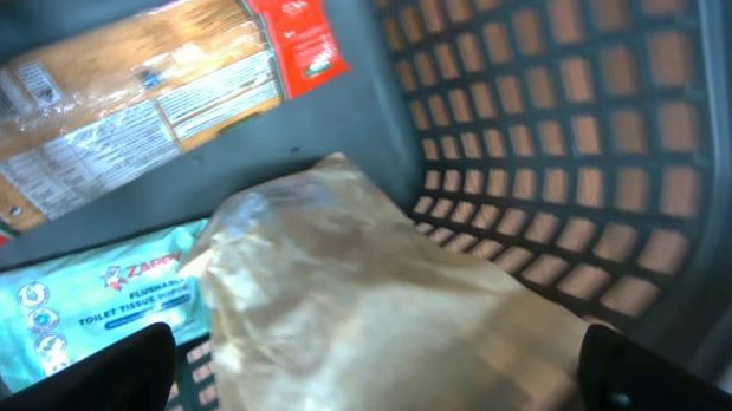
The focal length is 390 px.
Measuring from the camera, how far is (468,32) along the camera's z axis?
0.889 ft

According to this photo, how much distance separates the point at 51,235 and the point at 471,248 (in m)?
0.28

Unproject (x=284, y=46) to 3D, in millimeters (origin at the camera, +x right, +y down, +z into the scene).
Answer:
(-57, -111, 270)

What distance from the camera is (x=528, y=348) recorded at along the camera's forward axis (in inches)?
6.61

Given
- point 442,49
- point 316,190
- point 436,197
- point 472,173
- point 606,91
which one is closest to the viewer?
point 606,91

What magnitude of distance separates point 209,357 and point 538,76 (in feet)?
0.92

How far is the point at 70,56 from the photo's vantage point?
21.6 cm

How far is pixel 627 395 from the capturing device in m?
0.07

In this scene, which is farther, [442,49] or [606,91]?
[442,49]

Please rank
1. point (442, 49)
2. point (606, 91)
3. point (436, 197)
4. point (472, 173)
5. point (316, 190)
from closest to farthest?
1. point (606, 91)
2. point (316, 190)
3. point (442, 49)
4. point (472, 173)
5. point (436, 197)

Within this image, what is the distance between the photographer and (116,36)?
0.752 feet

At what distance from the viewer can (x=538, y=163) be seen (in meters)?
0.27

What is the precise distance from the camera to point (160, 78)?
0.23 m

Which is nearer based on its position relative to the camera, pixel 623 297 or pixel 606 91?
pixel 623 297

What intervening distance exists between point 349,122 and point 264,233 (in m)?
0.14

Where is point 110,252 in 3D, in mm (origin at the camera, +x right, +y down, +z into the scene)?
(-167, 30, 251)

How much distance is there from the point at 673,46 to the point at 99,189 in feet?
1.07

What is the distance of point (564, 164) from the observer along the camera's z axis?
0.26m

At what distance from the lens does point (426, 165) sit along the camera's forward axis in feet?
1.18

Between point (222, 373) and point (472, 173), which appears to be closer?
point (222, 373)

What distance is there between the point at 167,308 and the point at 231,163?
111 millimetres

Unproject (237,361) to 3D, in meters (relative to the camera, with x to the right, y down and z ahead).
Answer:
(-0.063, 0.076, 0.186)

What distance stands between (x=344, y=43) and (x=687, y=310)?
0.29 meters
